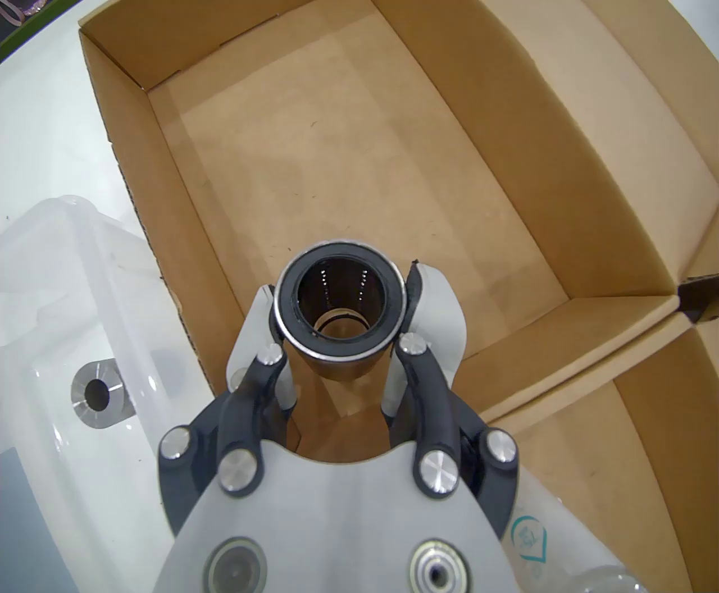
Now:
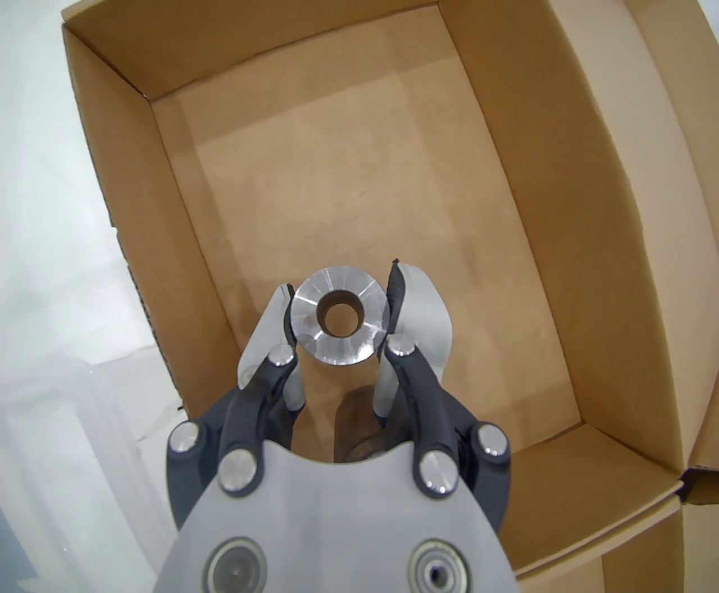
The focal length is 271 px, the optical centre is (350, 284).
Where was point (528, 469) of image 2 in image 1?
[515, 345]
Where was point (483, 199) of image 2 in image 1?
[419, 110]
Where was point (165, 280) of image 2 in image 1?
[153, 188]
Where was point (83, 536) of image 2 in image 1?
[91, 481]
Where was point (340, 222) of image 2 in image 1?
[299, 150]
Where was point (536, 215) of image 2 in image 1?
[465, 107]
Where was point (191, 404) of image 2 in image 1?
[167, 266]
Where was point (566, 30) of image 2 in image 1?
out of view
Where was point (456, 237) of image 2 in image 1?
[401, 144]
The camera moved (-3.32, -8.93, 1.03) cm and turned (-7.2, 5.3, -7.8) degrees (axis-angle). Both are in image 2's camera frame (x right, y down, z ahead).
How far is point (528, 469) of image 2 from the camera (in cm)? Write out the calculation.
Match in image 1: (515, 345)
Lens distortion: too large to triangulate
Estimated depth ≈ 16.0 cm
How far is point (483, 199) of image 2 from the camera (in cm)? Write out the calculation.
Match in image 1: (419, 110)
Lens distortion: small
With the camera's turn undone = (419, 110) rotated by (7.2, -5.3, 7.8) degrees = (425, 73)
Shift in y = 73 - 199 = -126 px
Pixels from centre = 73 - 284 = -211 px
Depth = (focal length * move down - pixels from centre * move ahead) / shift = (271 * (-8.93) - (-211) * 1.03) / (-126) = (-2420.03 - (-217.33)) / (-126) = -2202.7 / (-126) = 17.5 cm
